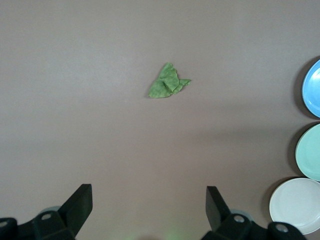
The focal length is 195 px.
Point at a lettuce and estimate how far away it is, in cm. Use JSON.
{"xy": [169, 81], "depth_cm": 57.0}
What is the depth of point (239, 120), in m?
0.607
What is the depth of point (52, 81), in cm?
59.9
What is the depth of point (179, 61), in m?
0.579
